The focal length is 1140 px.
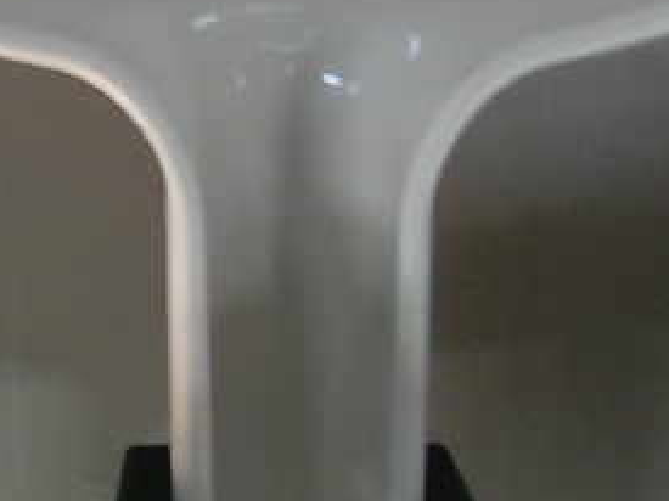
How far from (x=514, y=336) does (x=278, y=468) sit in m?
0.070

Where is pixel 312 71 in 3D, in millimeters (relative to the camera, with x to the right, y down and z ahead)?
(-3, -23, 147)

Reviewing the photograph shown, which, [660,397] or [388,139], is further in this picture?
[660,397]

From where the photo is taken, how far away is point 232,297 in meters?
0.142

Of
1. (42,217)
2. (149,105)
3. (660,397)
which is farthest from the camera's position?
(660,397)

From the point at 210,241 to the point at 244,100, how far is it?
1.9 cm

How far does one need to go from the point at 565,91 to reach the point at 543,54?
0.183ft

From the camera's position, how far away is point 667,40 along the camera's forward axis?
0.634ft

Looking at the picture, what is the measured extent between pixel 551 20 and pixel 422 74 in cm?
1.6

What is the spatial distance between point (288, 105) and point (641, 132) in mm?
76

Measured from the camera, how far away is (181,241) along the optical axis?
0.451 feet

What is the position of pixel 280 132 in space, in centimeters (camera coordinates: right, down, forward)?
(-0.7, -1.5, 14.5)

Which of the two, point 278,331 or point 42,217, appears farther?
point 42,217

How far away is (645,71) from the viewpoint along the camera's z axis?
194 millimetres

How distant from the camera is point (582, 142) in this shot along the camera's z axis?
0.195m

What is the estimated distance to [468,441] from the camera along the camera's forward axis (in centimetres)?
20.6

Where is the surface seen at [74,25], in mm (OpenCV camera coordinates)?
(-32, -28, 138)

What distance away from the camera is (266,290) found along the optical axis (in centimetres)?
14.4

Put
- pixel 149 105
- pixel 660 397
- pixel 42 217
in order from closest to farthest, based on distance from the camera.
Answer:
pixel 149 105
pixel 42 217
pixel 660 397

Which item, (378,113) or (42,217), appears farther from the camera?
(42,217)

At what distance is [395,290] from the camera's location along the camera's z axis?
0.143 m

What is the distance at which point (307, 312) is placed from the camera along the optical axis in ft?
0.474
